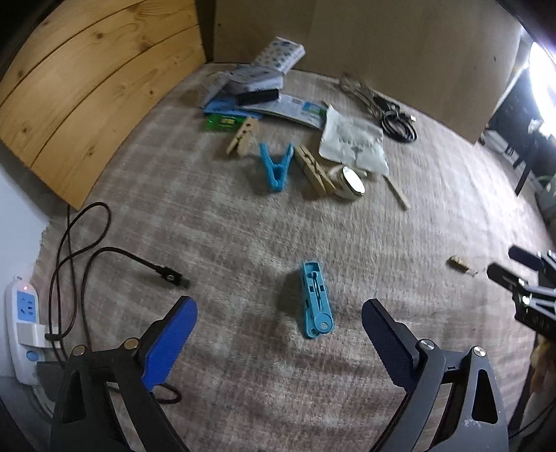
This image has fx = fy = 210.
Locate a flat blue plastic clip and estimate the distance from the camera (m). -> (315, 299), 0.133 m
